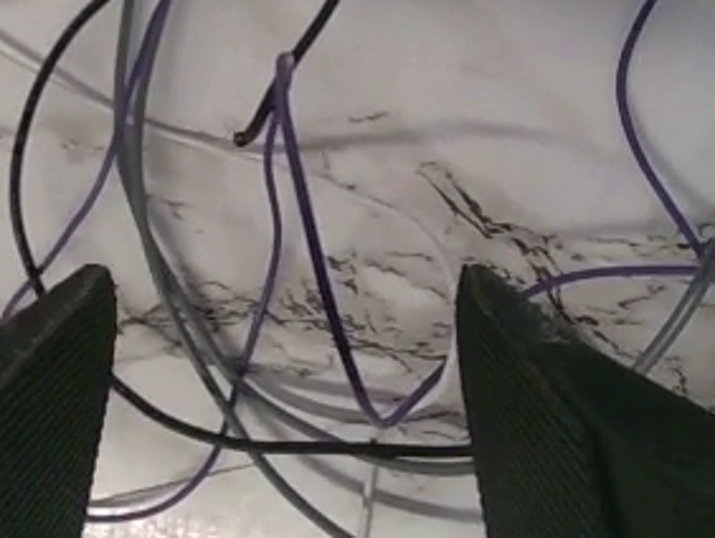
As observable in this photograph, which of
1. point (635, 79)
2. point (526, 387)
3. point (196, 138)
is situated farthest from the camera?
point (196, 138)

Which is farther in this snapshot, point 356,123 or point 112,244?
point 112,244

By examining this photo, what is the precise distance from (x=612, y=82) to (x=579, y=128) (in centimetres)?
1.1

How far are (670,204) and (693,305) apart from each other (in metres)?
0.02

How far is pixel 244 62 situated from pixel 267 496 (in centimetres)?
10.1

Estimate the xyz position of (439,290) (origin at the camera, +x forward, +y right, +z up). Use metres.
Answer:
(0.218, 0.018, -0.004)

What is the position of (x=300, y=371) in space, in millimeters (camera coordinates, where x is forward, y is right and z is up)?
(230, -13, -23)

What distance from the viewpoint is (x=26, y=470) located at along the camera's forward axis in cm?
7.5

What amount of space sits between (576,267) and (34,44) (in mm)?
134

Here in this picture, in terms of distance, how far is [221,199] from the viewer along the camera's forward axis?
0.740 feet

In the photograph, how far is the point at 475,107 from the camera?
8.17 inches

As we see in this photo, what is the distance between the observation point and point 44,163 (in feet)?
0.77

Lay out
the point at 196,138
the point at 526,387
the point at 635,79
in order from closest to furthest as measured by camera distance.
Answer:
the point at 526,387 < the point at 635,79 < the point at 196,138

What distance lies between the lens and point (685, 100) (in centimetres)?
19.7

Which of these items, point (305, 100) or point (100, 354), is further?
point (305, 100)

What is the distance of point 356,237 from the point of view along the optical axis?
0.22 meters

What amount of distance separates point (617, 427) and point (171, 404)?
16.8cm

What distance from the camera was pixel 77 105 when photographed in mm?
229

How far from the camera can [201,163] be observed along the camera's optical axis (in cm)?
22.5

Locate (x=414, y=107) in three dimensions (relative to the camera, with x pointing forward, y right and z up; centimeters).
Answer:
(21.0, 1.2, 3.4)

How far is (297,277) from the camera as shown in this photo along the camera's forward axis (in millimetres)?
225

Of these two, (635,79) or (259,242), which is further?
(259,242)
